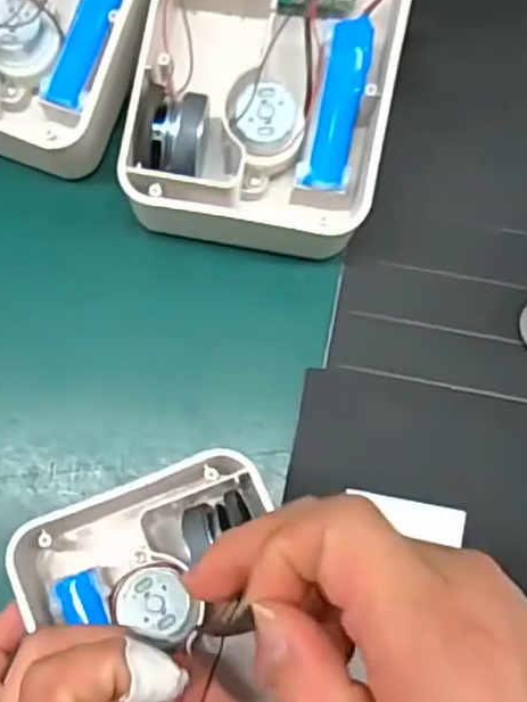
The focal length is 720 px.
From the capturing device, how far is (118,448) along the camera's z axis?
305 mm

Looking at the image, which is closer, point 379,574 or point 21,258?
point 379,574

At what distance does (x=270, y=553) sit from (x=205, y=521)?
2.65 inches

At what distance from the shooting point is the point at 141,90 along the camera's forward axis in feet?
0.959

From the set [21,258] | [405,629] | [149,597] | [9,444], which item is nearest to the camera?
[405,629]

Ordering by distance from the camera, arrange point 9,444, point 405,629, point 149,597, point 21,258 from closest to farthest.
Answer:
point 405,629 < point 149,597 < point 9,444 < point 21,258

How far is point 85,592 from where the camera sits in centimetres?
25.7

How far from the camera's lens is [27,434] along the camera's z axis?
0.301 meters

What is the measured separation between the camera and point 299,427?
31.2 cm

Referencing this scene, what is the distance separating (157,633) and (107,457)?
0.277 feet

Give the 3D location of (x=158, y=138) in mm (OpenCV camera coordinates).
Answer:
(-43, -83, 294)

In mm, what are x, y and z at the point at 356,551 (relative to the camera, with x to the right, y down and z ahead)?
(23, 51, 184)

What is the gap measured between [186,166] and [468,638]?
0.204 metres

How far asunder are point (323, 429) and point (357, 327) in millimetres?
47

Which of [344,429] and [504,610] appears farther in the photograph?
[344,429]

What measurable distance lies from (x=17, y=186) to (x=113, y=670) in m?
0.226

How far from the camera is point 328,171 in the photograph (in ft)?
1.003

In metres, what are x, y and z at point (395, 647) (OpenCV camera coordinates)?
(0.032, 0.072, 0.174)

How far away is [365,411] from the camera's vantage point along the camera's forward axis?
0.317 m

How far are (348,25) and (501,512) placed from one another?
0.207m

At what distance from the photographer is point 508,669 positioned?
0.578ft

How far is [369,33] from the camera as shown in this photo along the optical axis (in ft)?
1.031

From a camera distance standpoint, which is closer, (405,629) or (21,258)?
(405,629)
